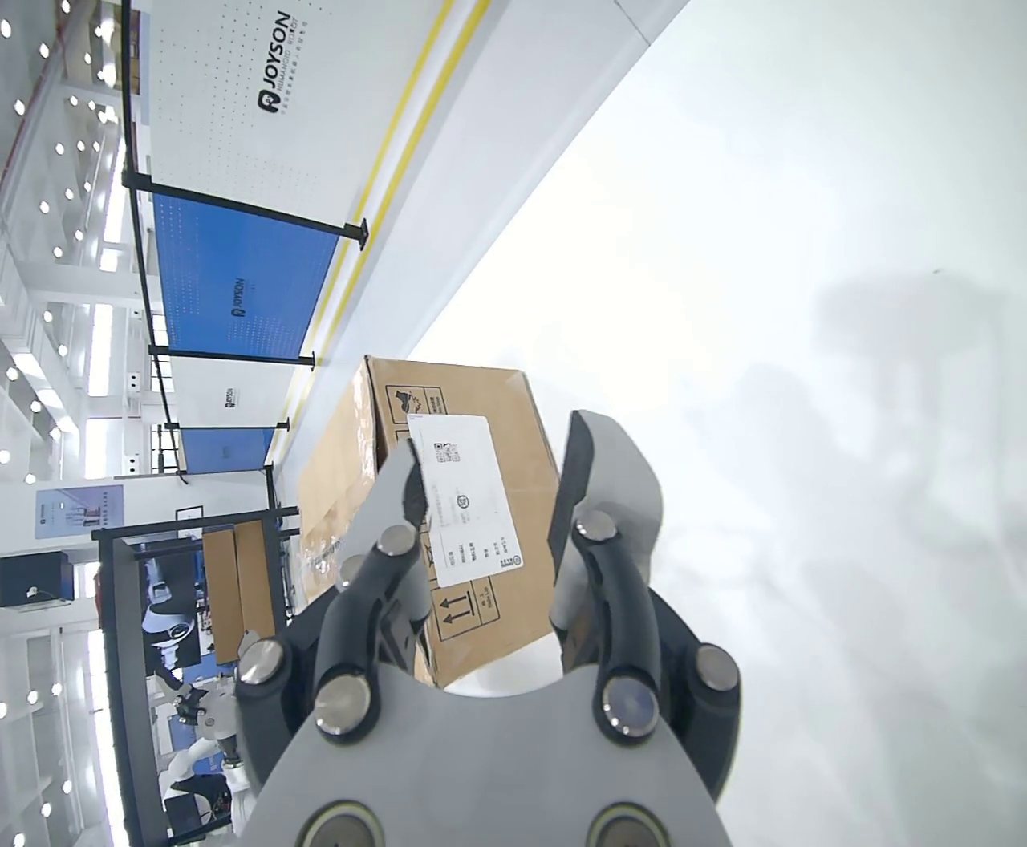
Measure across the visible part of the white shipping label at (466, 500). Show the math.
Actual size ≈ 13.0 cm
Edges: (451, 415), (481, 578)
Apparent size = √((481 - 451)² + (578 - 415)²) = 166 px
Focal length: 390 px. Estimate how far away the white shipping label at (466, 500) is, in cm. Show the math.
Distance from the camera = focal length · actual size / apparent size = 390 · 13.0 / 166 = 30.5 cm
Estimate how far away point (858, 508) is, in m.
0.200
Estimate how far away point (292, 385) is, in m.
2.776
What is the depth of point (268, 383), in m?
2.673
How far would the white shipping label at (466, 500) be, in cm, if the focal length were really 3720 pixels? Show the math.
Distance from the camera = focal length · actual size / apparent size = 3720 · 13.0 / 166 = 291.3 cm
